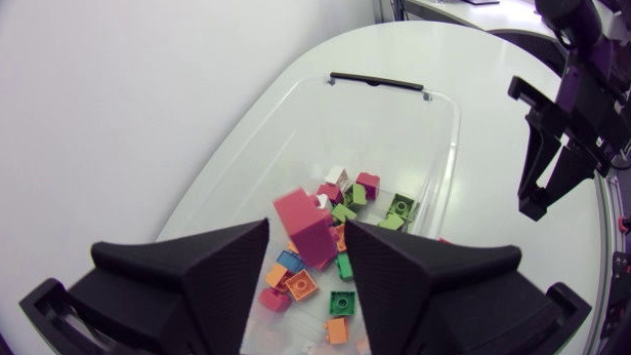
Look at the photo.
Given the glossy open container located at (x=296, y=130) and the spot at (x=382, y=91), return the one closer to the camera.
the spot at (x=382, y=91)
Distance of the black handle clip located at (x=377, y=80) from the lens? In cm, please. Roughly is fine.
22 cm
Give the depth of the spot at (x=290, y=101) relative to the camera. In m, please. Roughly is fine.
0.25 m
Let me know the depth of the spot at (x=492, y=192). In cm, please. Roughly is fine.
30 cm
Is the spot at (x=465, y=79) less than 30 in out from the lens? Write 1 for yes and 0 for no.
1
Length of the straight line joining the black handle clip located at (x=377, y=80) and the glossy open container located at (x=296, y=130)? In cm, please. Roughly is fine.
11 cm
